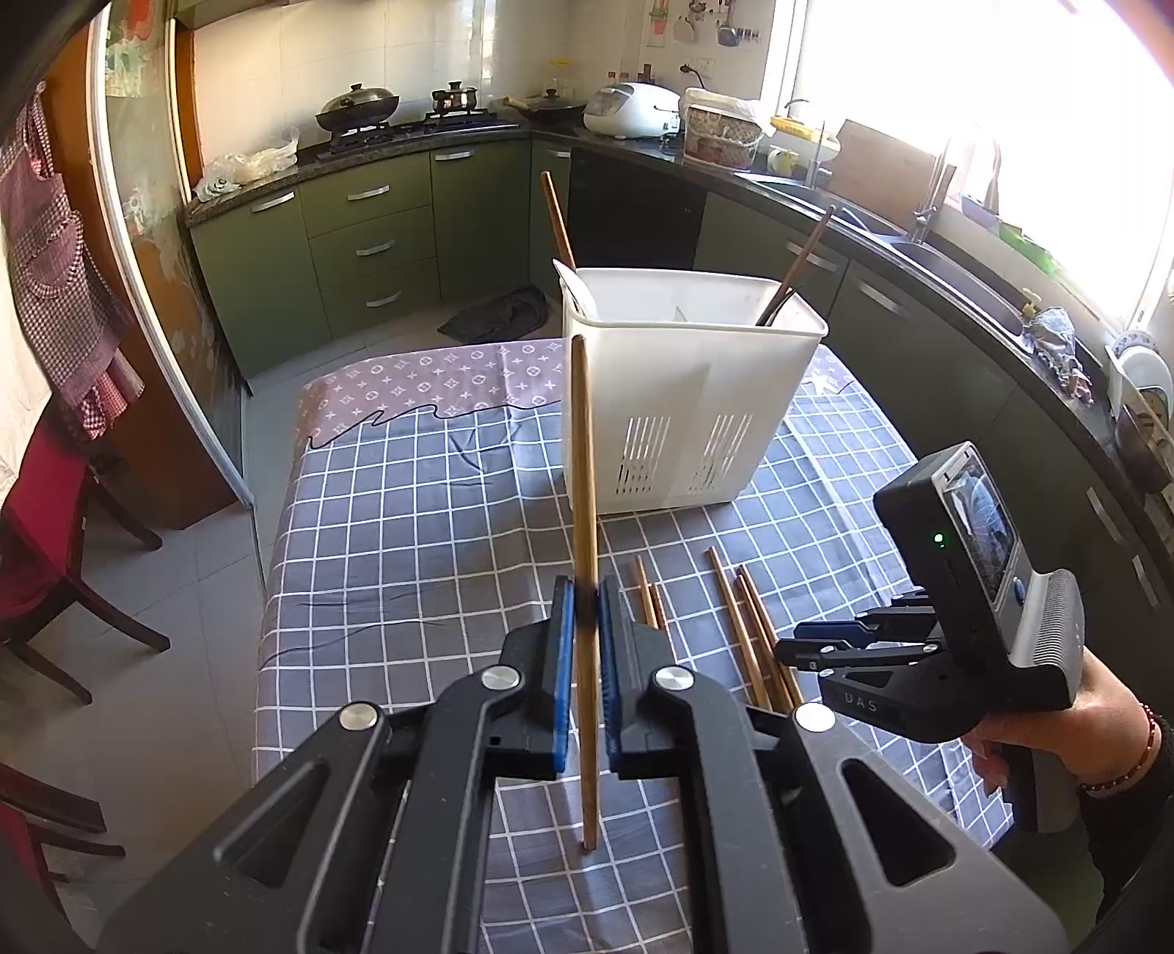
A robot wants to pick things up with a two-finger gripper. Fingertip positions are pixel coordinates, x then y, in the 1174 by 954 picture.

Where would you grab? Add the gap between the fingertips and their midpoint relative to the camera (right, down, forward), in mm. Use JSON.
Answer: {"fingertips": [[530, 825], [641, 806]], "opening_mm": 51, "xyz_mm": [2, 151, 162]}

